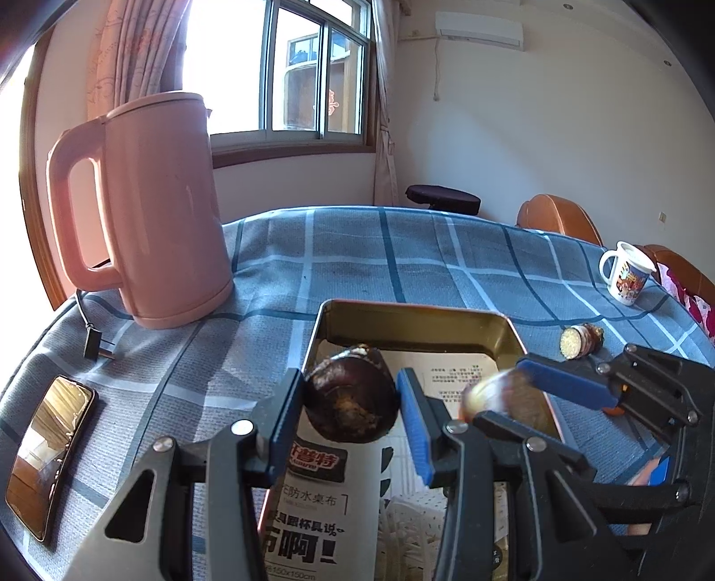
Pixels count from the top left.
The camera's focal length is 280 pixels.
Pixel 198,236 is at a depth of 24 centimeters.
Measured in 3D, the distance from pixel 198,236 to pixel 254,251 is 11 centimeters.
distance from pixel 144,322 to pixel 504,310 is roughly 39 centimeters
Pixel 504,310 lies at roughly 28 centimeters from the camera.
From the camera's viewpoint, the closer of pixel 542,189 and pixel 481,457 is pixel 481,457.
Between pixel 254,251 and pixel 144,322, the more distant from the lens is pixel 254,251.
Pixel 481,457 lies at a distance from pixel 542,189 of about 262 centimeters.
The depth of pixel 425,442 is 7 centimeters.
